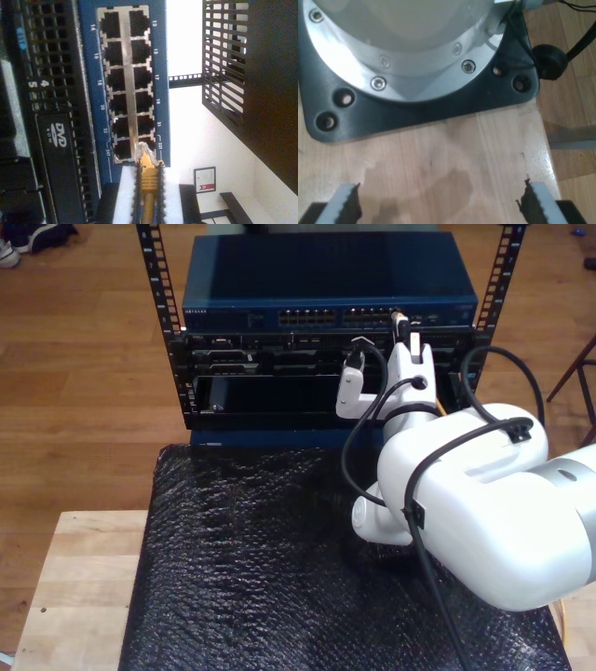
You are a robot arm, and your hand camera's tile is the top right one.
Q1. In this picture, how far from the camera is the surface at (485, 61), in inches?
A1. Around 6 in

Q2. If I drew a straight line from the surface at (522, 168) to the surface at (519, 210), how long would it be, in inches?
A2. Around 1 in

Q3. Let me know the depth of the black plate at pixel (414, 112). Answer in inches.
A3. Around 6 in

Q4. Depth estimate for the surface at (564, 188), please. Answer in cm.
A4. Around 96 cm

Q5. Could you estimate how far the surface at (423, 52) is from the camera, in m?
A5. Around 0.10 m

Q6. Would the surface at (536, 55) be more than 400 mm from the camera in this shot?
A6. No

